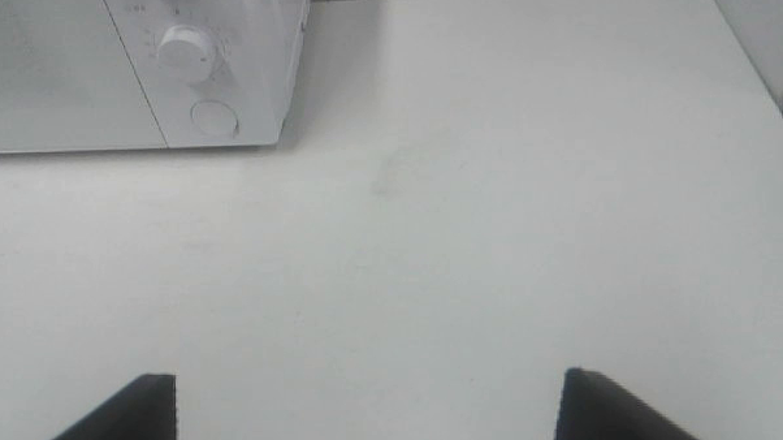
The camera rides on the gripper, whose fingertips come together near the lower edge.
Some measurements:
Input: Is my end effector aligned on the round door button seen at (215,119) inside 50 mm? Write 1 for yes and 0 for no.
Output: 0
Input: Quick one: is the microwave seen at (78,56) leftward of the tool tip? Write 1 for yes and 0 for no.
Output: 1
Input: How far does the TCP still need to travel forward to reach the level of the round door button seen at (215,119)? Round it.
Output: about 41 cm
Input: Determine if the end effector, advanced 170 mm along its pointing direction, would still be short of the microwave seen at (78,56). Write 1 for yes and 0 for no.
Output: 1
